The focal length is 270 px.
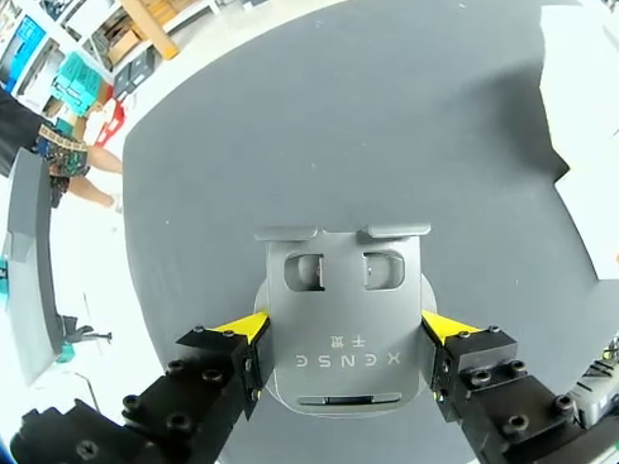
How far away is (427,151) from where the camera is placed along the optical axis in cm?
26.1

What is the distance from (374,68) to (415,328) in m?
0.326

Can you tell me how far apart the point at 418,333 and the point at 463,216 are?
0.193m

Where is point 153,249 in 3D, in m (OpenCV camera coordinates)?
(-0.223, 0.028, 0.335)

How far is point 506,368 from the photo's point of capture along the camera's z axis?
5.7cm

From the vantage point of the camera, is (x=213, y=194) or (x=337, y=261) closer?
(x=337, y=261)

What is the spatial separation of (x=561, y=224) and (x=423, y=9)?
0.394 meters

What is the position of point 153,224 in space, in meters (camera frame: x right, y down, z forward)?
(-0.228, -0.008, 0.342)

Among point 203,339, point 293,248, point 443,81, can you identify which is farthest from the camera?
point 443,81

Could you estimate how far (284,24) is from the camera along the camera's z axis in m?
0.357

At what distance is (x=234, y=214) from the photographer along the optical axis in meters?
0.307

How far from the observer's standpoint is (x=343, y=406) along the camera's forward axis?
9.5 cm

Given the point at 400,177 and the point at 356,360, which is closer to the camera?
the point at 356,360

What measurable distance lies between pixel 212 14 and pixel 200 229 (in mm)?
2435

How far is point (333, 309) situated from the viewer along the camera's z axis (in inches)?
3.85

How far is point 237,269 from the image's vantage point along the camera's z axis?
0.966 feet

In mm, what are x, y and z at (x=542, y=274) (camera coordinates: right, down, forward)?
(245, 52, 203)

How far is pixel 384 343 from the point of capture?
0.310 feet

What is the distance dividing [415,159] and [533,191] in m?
0.147

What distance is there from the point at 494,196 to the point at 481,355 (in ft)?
0.779

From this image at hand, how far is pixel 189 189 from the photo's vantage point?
33.4cm

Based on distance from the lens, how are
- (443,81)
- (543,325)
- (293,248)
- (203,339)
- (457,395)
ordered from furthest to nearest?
(443,81) > (543,325) > (293,248) > (203,339) > (457,395)

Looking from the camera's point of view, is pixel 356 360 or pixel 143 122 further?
pixel 143 122
